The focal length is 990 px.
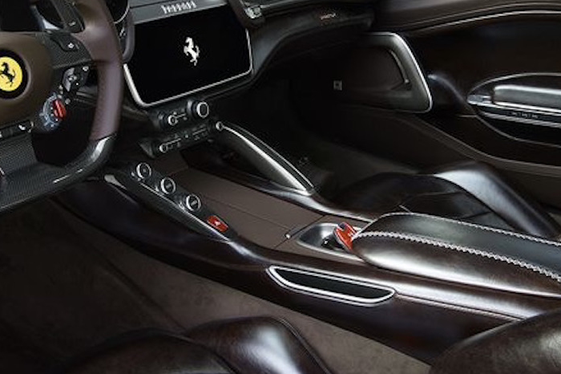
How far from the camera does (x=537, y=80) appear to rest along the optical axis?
2967mm

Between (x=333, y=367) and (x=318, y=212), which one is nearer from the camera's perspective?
(x=333, y=367)

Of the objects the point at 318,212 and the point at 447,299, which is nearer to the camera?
the point at 447,299

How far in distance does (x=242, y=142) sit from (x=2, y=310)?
74 cm

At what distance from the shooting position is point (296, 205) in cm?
236

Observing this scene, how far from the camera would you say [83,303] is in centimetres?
241

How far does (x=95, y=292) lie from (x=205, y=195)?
0.35 metres

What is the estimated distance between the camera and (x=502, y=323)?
164 centimetres

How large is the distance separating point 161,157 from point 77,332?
472 mm

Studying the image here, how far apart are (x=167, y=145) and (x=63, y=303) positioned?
0.47 m

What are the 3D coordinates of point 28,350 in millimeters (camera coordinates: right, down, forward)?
(-625, 404, 2474)

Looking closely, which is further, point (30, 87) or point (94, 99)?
point (94, 99)

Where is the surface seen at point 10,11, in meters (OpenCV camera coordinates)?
(-0.53, -0.34, 1.93)

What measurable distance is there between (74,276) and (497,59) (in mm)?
1453

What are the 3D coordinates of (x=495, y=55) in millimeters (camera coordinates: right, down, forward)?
(660, -402, 3037)

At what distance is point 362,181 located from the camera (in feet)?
9.05

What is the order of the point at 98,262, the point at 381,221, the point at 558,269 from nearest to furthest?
the point at 558,269, the point at 381,221, the point at 98,262

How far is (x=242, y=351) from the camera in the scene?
1770 millimetres

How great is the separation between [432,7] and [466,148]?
18.0 inches

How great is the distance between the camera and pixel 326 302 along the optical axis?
6.14 feet

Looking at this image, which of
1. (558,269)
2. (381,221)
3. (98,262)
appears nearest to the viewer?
(558,269)

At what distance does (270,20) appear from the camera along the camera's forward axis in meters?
2.72

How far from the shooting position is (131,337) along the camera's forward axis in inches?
69.0
